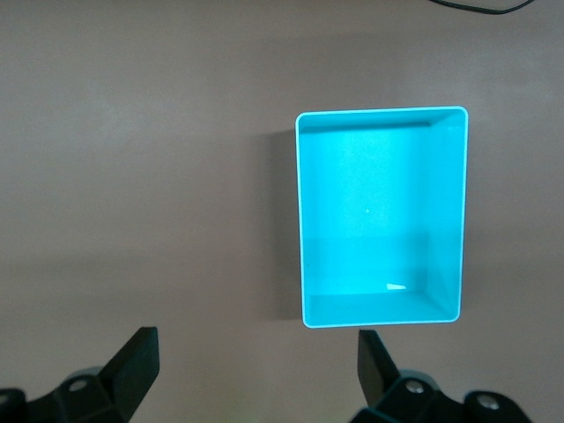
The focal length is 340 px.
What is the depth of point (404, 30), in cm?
54.4
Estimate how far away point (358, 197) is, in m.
0.582
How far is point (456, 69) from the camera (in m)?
0.551
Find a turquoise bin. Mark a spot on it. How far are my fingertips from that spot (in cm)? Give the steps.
Where the fingertips would meet: at (261, 337), depth ≈ 16.4 cm
Turquoise bin: at (382, 172), depth ≈ 57.5 cm
Ahead = object depth - fingertip depth = 57.5 - 16.4 = 41.1 cm
Right of the fingertips ≈ 17.7 cm
Down from the fingertips ≈ -12.8 cm
Straight-line distance = sqrt(ahead^2 + right^2 + down^2) = sqrt(41.1^2 + 17.7^2 + (-12.8)^2) = 46.5 cm
